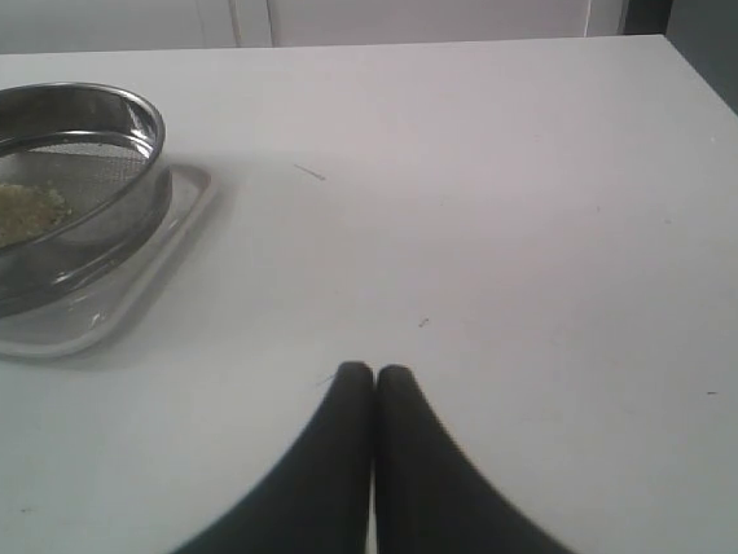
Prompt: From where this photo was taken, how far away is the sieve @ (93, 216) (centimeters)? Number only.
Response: 35.5

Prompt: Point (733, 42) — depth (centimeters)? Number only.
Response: 53.9

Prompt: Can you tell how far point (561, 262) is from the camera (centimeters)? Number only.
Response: 37.9

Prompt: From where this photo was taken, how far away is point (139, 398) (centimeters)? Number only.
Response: 32.3

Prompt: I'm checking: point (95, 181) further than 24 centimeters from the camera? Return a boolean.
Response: True

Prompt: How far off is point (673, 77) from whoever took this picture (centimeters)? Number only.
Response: 55.9

